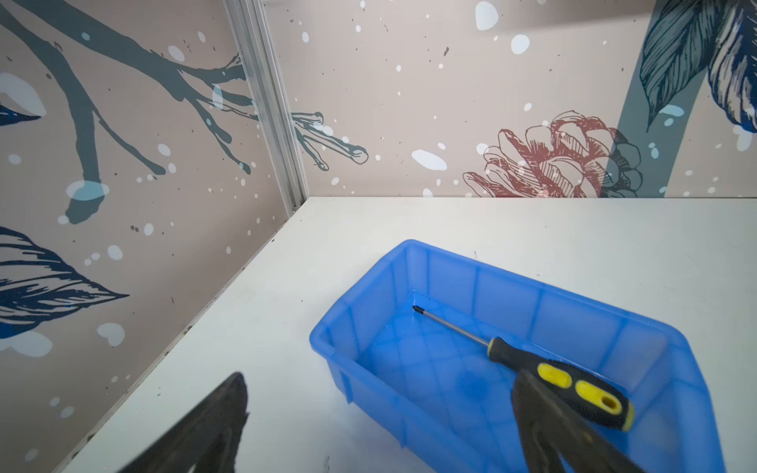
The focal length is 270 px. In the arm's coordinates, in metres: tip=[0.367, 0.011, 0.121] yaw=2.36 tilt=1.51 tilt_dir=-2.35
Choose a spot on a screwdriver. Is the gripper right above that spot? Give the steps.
Screwdriver: pixel (532, 364)
Spot straight below the gripper: below the picture
Error right in the picture ≈ 0.104 m
Error up in the picture ≈ 0.061 m
Picture right, in the arm's axes = (cos(yaw), sin(yaw)) = (cos(2.36), sin(2.36)) = (-0.710, 0.704)
Picture up, in the arm's axes = (-sin(yaw), cos(yaw)) = (-0.704, -0.710)
Move = error right × picture right + error up × picture up = 0.104 × (-0.710, 0.704) + 0.061 × (-0.704, -0.710) = (-0.117, 0.030) m
New position = tip + move = (0.367, 0.011) + (-0.117, 0.030) = (0.250, 0.041) m
Length of the move = √((-0.117)² + 0.030²) = 0.121 m
Lined up (within 0.02 m)? 0.121 ≥ 0.02, so no
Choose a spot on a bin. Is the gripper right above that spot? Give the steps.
Bin: pixel (450, 278)
Spot straight below the gripper: below the picture
Error right in the picture ≈ 0.062 m
Error up in the picture ≈ 0.131 m
Picture right, in the arm's axes = (cos(yaw), sin(yaw)) = (cos(2.36), sin(2.36)) = (-0.710, 0.704)
Picture up, in the arm's axes = (-sin(yaw), cos(yaw)) = (-0.704, -0.710)
Move = error right × picture right + error up × picture up = 0.062 × (-0.710, 0.704) + 0.131 × (-0.704, -0.710) = (-0.136, -0.049) m
New position = tip + move = (0.367, 0.011) + (-0.136, -0.049) = (0.231, -0.038) m
Length of the move = √((-0.136)² + (-0.049)²) = 0.145 m
Lined up (within 0.02 m)? 0.145 ≥ 0.02, so no
